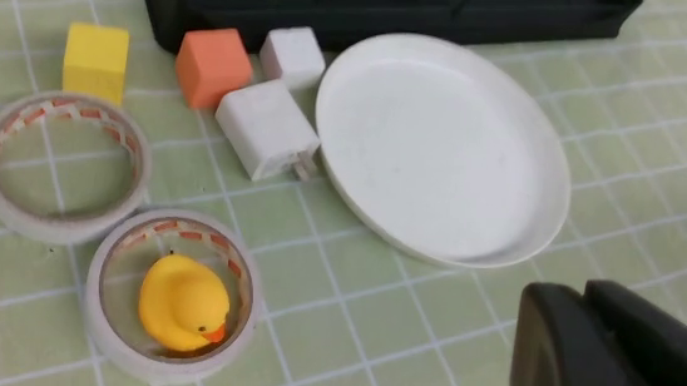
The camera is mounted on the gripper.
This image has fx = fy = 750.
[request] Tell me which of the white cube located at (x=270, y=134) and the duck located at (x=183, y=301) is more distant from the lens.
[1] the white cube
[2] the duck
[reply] 1
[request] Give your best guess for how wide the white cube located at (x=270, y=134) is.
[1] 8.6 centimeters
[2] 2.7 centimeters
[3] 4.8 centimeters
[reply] 3
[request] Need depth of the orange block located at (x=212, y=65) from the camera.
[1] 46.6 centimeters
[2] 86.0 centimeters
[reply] 1
